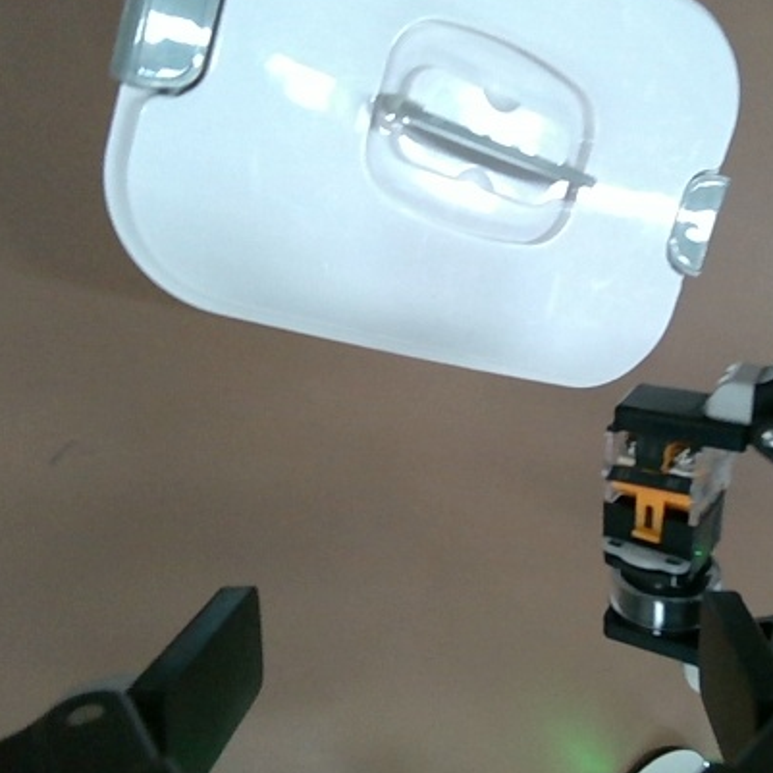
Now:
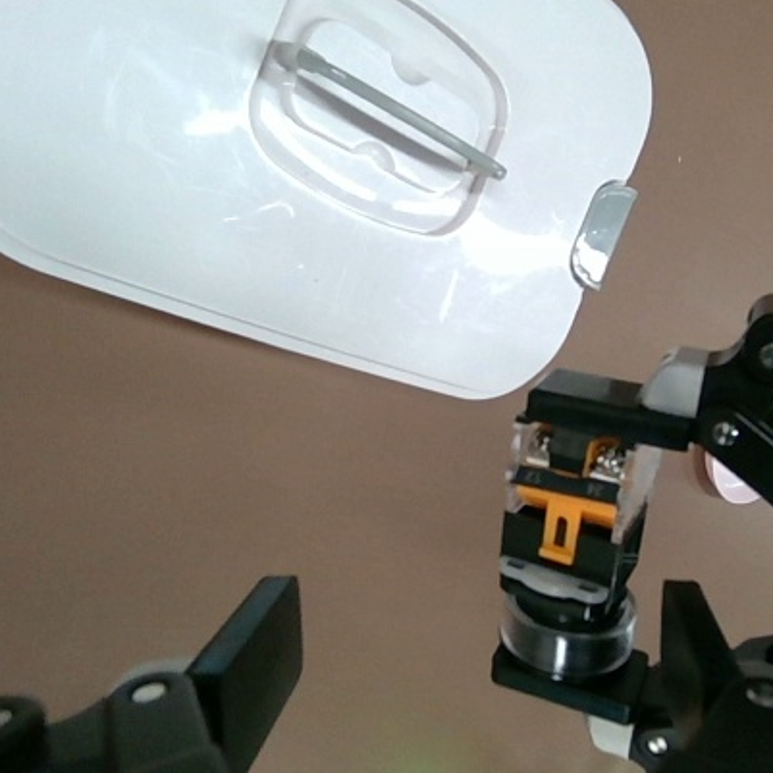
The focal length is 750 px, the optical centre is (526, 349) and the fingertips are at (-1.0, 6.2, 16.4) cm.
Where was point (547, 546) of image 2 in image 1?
[639, 528]
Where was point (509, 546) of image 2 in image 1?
[610, 528]
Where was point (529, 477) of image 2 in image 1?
[620, 474]
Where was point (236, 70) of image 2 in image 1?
[351, 126]
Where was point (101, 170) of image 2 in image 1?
[251, 225]
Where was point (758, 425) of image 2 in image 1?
out of view
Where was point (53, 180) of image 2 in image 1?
[215, 238]
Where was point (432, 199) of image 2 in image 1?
[531, 212]
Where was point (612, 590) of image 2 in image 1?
[693, 562]
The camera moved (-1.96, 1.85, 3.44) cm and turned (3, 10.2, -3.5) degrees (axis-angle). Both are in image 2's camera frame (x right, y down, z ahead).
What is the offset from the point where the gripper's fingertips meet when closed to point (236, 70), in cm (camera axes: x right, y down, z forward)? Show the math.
Same point in image 1: (351, 126)
Lens distortion: small
With the camera's turn undone = (351, 126) rotated by (-3, -10.2, 3.5) degrees = (220, 142)
Shift in y = 142 - 70 = 72 px
Pixels from centre = 142 - 349 = -207 px
Depth = (focal length * move down - pixels from centre * move ahead) / shift = (750 * 1.85 - (-207) * 3.44) / 72 = (1387.5 - (-712.08)) / 72 = 2099.58 / 72 = 29.2 cm
Right of the camera: about -11.4 cm
Down from the camera: about -11.0 cm
Offset = (right, down, depth) - fingertips = (-11.4, -11.0, 29.2) - (-1.0, 6.2, 16.4) = (-10.4, -17.2, 12.8) cm
If I closed now, would that point be between the fingertips? no
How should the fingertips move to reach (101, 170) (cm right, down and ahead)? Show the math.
Same point in image 1: (251, 225)
Lens distortion: small
With the camera's turn undone = (251, 225) rotated by (-3, -10.2, 3.5) degrees = (98, 234)
Shift in y = 234 - 170 = 64 px
Pixels from centre = 234 - 349 = -115 px
Depth = (focal length * move down - pixels from centre * move ahead) / shift = (750 * 1.85 - (-115) * 3.44) / 64 = (1387.5 - (-395.6)) / 64 = 1783.1 / 64 = 27.9 cm
Right of the camera: about -16.0 cm
Down from the camera: about -6.8 cm
Offset = (right, down, depth) - fingertips = (-16.0, -6.8, 27.9) - (-1.0, 6.2, 16.4) = (-15.0, -13.0, 11.5) cm
If I closed now, would that point be between the fingertips? no
